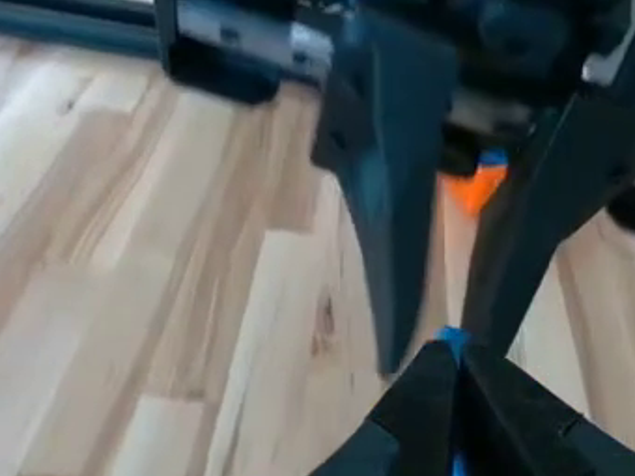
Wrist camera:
1. What distance separates the point at (x=473, y=372) from the point at (x=47, y=111)? [millimetres] Leave out the unit.
511
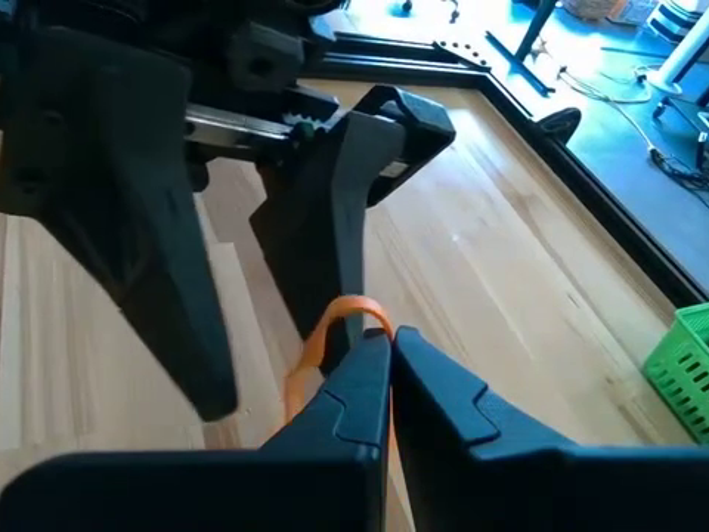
2. What distance separates the point at (x=93, y=287) from the point at (x=662, y=288)? [millimetres] Leave out the unit.
455
